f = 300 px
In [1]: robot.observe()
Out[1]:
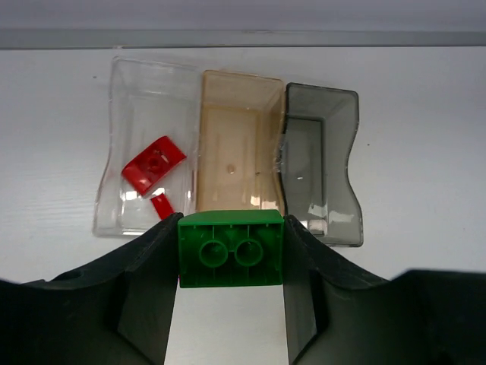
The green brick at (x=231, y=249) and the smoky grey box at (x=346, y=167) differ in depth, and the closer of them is the green brick.
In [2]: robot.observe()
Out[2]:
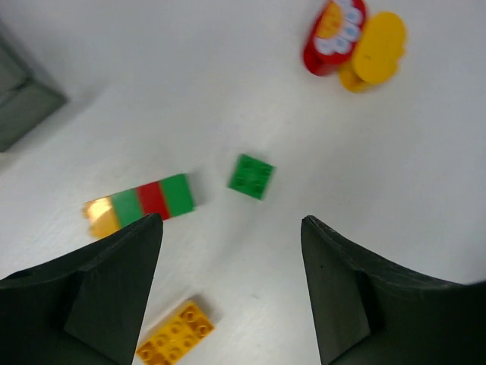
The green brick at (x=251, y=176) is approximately 3.2 cm in width.
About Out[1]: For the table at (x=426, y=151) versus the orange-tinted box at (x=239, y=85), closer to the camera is the orange-tinted box.
